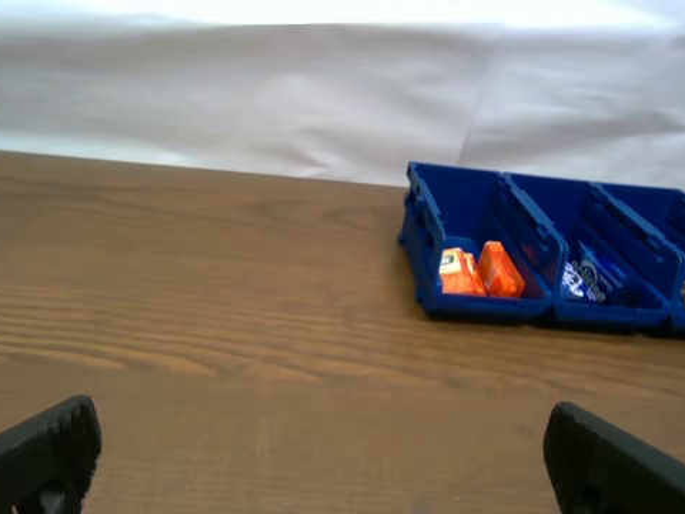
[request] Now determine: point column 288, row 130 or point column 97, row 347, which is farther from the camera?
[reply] Point column 288, row 130.
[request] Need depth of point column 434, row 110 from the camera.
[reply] 571 millimeters.
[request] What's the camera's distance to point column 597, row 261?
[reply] 439 millimeters.
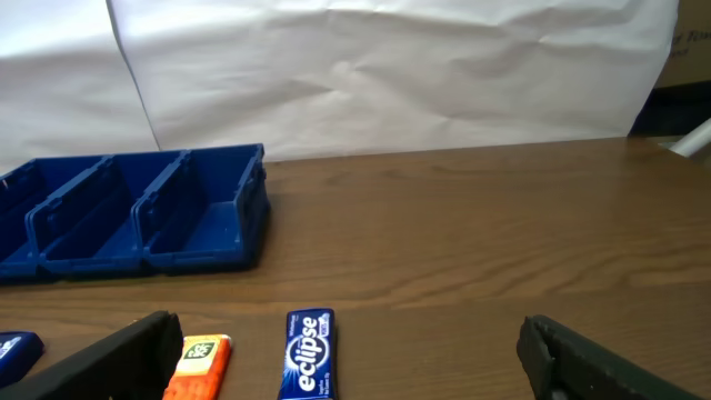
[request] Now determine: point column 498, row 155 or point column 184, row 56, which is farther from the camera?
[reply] Point column 498, row 155.
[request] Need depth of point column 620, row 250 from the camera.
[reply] 378 millimeters.
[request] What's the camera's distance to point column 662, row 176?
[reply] 511 millimeters.
